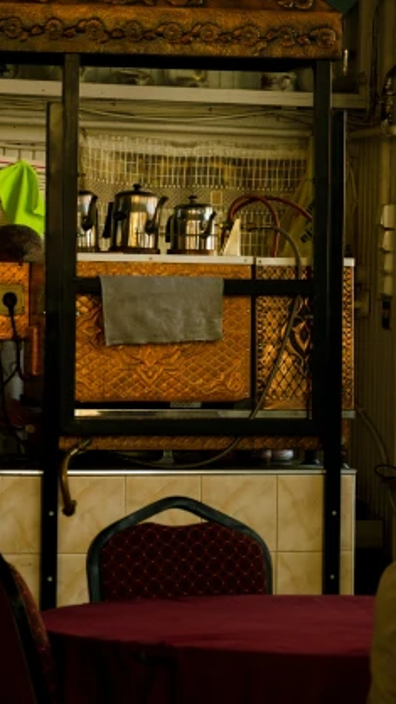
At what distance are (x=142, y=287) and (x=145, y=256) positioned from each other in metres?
0.16

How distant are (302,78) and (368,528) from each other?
2.02 m

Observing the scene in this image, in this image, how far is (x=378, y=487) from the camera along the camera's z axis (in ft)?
26.9

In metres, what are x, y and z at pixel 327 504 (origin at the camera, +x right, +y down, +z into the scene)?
(0.40, 0.46, 5.86)

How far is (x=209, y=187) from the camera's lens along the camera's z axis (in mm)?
8391

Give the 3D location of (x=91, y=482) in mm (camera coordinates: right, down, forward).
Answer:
(-315, 388, 5718)

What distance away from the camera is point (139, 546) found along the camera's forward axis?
16.2 feet

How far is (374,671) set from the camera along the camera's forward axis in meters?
3.54

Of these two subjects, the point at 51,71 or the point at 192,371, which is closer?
the point at 192,371

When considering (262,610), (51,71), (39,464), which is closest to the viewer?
(262,610)

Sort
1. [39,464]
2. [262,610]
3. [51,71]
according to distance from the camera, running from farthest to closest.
[51,71] → [39,464] → [262,610]

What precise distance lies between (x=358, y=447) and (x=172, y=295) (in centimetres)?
287

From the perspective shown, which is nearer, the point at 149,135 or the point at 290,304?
the point at 290,304

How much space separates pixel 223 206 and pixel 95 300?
105 inches

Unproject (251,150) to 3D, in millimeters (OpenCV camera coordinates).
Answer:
(238, -889, 8524)

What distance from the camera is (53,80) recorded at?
26.9 ft

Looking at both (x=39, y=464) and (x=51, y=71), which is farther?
(x=51, y=71)

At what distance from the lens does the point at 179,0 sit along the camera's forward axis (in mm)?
5667

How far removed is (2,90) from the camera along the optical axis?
8033mm

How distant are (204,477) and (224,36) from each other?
4.31ft

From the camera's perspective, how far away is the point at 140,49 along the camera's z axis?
222 inches

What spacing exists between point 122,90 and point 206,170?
55cm

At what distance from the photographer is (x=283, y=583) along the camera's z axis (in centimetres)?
584
